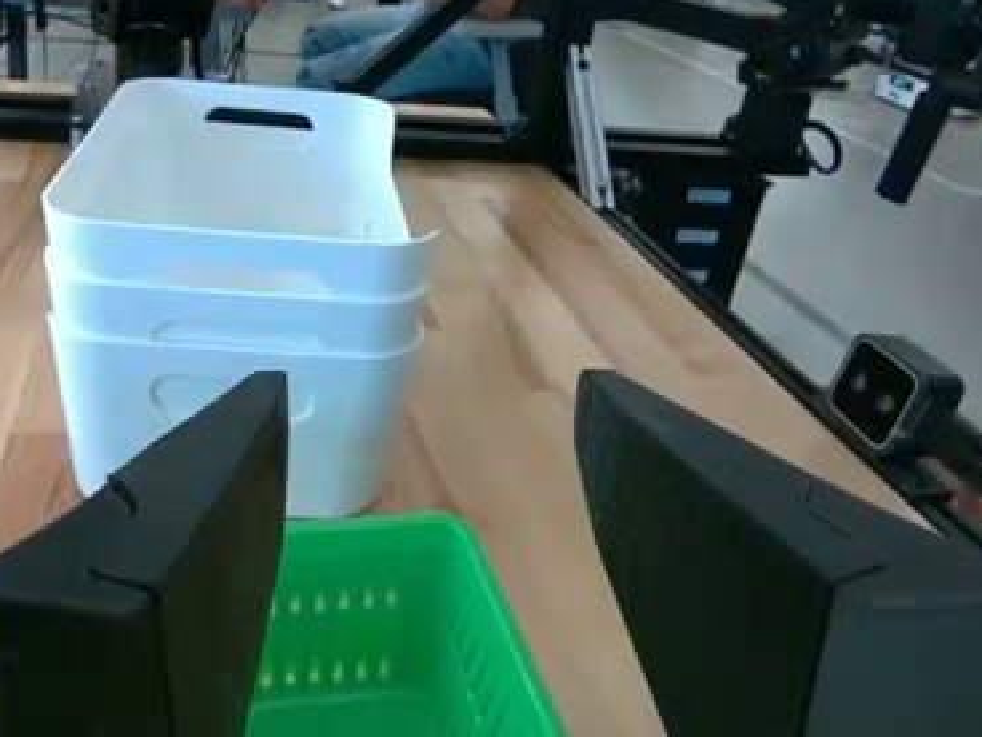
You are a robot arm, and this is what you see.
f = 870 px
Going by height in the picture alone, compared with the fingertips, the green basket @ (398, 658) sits lower.
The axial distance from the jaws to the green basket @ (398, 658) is 11cm.
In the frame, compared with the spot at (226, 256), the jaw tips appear lower.
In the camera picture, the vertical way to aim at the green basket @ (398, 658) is down.
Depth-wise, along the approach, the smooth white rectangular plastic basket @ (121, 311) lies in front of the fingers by 17cm.
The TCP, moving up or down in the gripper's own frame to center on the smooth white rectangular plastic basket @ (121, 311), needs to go 6cm down.
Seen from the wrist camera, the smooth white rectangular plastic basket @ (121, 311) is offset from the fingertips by 9cm to the left.
